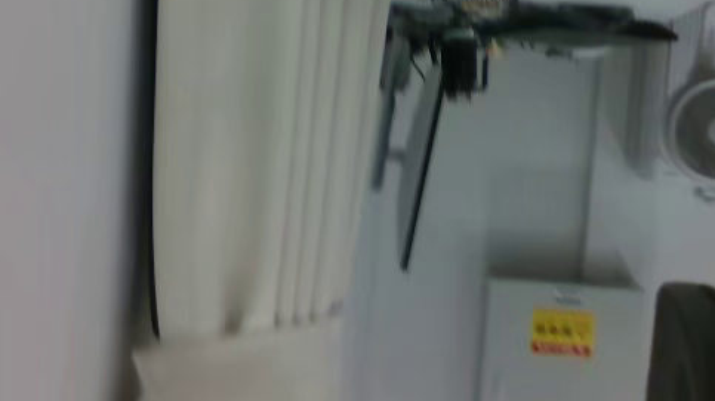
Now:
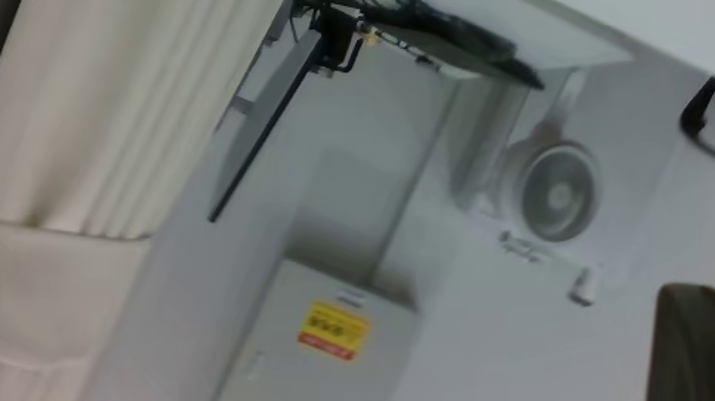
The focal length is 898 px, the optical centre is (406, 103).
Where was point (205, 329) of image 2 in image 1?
[441, 368]
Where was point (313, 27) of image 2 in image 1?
[434, 61]
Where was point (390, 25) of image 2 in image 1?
[504, 34]
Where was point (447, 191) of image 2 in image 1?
[625, 165]
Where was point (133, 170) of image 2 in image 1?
[301, 255]
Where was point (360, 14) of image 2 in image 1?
[474, 32]
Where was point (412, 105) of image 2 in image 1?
[560, 95]
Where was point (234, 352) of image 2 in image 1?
[476, 382]
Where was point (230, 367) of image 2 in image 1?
[477, 397]
